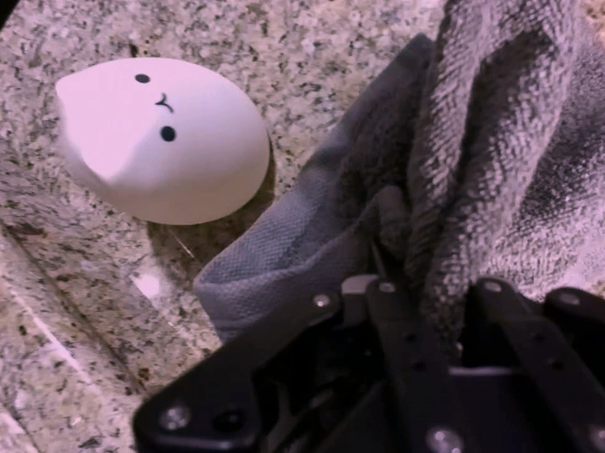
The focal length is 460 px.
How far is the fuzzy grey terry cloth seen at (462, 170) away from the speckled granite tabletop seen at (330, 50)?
10.3 in
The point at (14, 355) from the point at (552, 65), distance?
14.2 in
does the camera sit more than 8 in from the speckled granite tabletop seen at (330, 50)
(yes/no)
yes
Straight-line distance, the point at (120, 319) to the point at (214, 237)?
3.9 in
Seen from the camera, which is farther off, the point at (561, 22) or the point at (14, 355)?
the point at (14, 355)
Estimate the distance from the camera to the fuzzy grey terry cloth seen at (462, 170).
5.4 in
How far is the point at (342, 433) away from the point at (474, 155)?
3.5 in
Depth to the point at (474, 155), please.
5.3 in
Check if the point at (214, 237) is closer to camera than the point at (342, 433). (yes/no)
no
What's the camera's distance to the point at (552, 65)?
5.0 in
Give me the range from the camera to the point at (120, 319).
15.0 in
